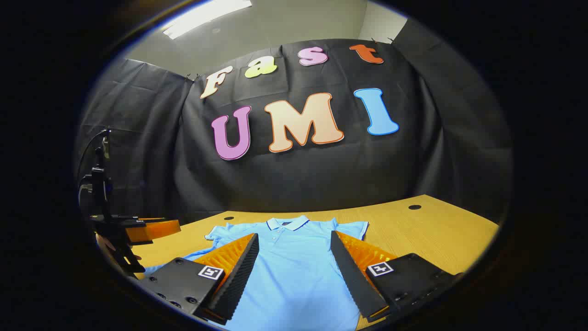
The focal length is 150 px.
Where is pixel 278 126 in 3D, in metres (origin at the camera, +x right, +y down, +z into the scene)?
(-0.079, -0.240, 0.697)

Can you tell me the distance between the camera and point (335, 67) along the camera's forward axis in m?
0.657

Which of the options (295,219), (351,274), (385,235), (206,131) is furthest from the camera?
(206,131)

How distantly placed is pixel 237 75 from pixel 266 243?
110.8 cm

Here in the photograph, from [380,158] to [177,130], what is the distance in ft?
4.518

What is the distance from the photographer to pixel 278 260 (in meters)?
0.280

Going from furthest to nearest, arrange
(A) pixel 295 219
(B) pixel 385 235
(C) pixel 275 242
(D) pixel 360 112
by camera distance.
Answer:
1. (D) pixel 360 112
2. (A) pixel 295 219
3. (C) pixel 275 242
4. (B) pixel 385 235

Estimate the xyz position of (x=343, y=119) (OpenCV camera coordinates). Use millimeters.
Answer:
(237, -271, 643)

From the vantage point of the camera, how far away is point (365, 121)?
0.615m

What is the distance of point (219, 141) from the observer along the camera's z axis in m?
0.754

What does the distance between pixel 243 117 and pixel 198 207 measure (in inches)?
27.60

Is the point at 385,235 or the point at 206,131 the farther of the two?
the point at 206,131

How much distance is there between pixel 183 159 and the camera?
2.682 ft

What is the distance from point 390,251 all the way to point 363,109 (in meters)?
0.691

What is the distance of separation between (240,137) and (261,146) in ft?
0.443

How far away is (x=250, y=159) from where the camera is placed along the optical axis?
0.721 meters

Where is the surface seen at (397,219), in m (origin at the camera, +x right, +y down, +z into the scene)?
(0.342, 0.189, 0.373)

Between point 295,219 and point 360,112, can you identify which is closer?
point 295,219

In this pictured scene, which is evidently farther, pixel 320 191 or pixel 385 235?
pixel 320 191

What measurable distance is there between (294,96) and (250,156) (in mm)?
431

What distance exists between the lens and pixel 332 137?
65.0 centimetres

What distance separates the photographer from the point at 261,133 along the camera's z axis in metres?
0.712

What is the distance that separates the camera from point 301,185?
0.675 meters
